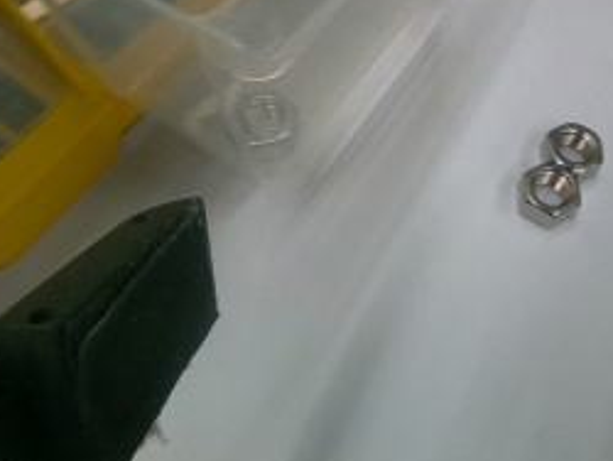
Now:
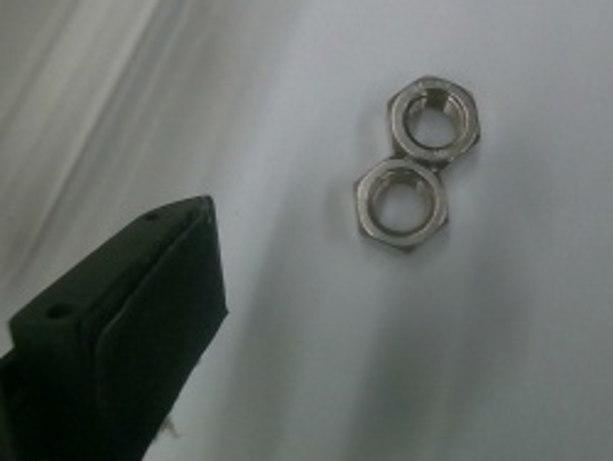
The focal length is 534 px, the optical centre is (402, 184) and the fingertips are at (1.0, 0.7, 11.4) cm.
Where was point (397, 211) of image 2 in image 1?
[547, 194]
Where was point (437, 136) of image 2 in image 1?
[575, 156]
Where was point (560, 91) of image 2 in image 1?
out of view
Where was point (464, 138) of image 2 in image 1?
[592, 159]
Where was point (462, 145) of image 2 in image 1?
[590, 164]
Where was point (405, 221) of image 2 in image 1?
[552, 201]
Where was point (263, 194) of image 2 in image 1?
[461, 177]
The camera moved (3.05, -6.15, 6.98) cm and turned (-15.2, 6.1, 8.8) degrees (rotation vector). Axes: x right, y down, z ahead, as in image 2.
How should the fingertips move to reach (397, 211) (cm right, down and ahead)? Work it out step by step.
Same point in image 1: (547, 194)
Lens distortion: small
Without the rotation = (547, 194) rotated by (15.2, -6.1, -8.8) degrees = (480, 33)
Shift in y = 33 - 211 = -178 px
Pixels from centre = 33 - 184 = -151 px
Depth = (focal length * move down - pixels from centre * move ahead) / shift = (534 * (-6.15) - (-151) * 6.98) / (-178) = (-3284.1 - (-1053.98)) / (-178) = -2230.12 / (-178) = 12.5 cm
Right of the camera = (x - centre x) * depth / focal length = (397 - 402) * 12.5 / 534 = -0.1 cm
Down from the camera = (y - centre y) * depth / focal length = (211 - 184) * 12.5 / 534 = 0.6 cm
From the fingertips = (right, down, depth) - fingertips = (-0.1, 0.6, 12.5) - (1.0, 0.7, 11.4) = (-1.1, -0.1, 1.1) cm
Is that point where the fingertips would close? maybe
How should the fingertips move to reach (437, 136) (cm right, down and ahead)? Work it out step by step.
Same point in image 1: (575, 156)
Lens distortion: small
Without the rotation = (575, 156) rotated by (15.2, -6.1, -8.8) degrees = (504, -11)
Shift in y = -11 - 136 = -147 px
Pixels from centre = -11 - 184 = -195 px
Depth = (focal length * move down - pixels from centre * move ahead) / shift = (534 * (-6.15) - (-195) * 6.98) / (-147) = (-3284.1 - (-1361.1)) / (-147) = -1923 / (-147) = 13.1 cm
Right of the camera = (x - centre x) * depth / focal length = (437 - 402) * 13.1 / 534 = 0.9 cm
Down from the camera = (y - centre y) * depth / focal length = (136 - 184) * 13.1 / 534 = -1.2 cm
From the fingertips = (right, down, depth) - fingertips = (0.9, -1.2, 13.1) - (1.0, 0.7, 11.4) = (-0.1, -1.9, 1.7) cm
Is that point where the fingertips would close? no
